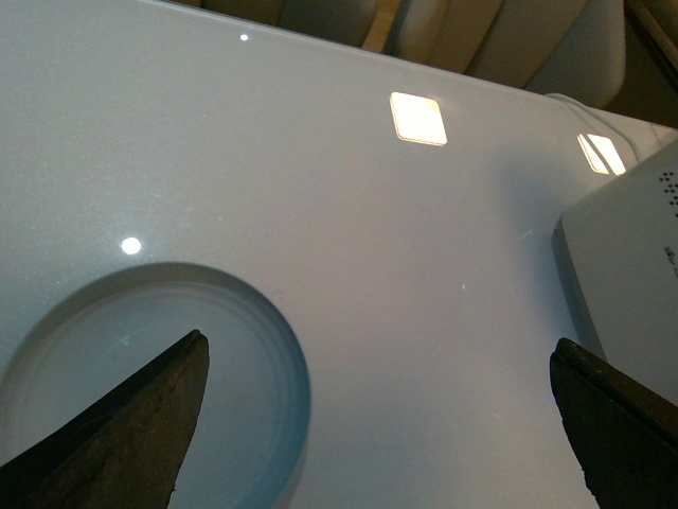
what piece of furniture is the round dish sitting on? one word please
table
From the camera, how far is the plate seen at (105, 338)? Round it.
about 30 centimeters
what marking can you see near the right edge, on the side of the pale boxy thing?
a cluster of small dark dots
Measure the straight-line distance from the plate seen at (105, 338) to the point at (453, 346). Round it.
about 30 centimeters
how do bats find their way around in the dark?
many bats make high-pitched calls and listen for the echoes.
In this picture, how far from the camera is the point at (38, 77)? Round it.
about 39 centimeters
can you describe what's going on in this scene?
a shiny pale tabletop holds a round bluish plate on the left and a pale boxy object on the right. lights are reflecting off the surface, and what look like chairs sit along the far edge. two dark gripper fingers poke in from the bottom corners.
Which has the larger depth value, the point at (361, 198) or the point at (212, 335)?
the point at (361, 198)
